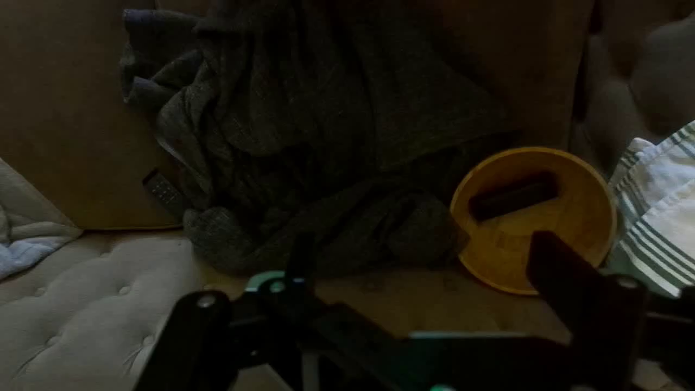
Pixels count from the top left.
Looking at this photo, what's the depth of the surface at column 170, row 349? 9.0 cm
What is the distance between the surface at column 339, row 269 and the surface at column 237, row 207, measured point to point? 23.5 cm
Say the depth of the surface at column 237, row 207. 78.5 cm
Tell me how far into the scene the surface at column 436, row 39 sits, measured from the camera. 71.8 cm
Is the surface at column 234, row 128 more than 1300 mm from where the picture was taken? No
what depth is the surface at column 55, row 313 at 73.8 cm
